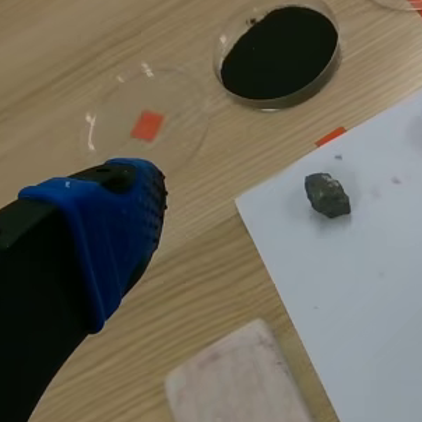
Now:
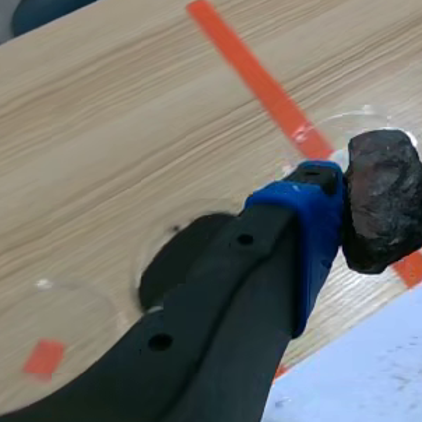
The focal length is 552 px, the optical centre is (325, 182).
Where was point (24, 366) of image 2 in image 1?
[132, 131]
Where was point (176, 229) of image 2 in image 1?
[253, 22]
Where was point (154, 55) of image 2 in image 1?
out of view
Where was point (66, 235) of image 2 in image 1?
[159, 31]
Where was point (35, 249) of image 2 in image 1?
[135, 43]
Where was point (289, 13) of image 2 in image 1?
out of view
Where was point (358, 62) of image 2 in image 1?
out of view
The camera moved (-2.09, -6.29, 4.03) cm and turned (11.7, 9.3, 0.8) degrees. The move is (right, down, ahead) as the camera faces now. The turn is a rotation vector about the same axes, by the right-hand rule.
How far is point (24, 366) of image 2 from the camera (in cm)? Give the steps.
Same point in image 1: (132, 131)
Lens distortion: small
With the camera's turn undone = (132, 131) rotated by (-11.7, -9.3, -0.8) degrees = (24, 248)
Disparity in y = 248 - 366 = -118 px
Pixels from centre = 248 - 182 = 66 px
Depth = (focal length * move down - pixels from centre * move ahead) / disparity = (552 * (-6.29) - 66 * 4.03) / (-118) = (-3472.08 - 265.98) / (-118) = -3738.06 / (-118) = 31.7 cm
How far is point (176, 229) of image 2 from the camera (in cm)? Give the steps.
Same point in image 1: (253, 22)
Lens distortion: small
With the camera's turn undone = (253, 22) rotated by (-11.7, -9.3, -0.8) degrees = (162, 137)
Disparity in y = 137 - 229 = -92 px
Pixels from centre = 137 - 182 = -45 px
Depth = (focal length * move down - pixels from centre * move ahead) / disparity = (552 * (-6.29) - (-45) * 4.03) / (-92) = (-3472.08 - (-181.35)) / (-92) = -3290.73 / (-92) = 35.8 cm
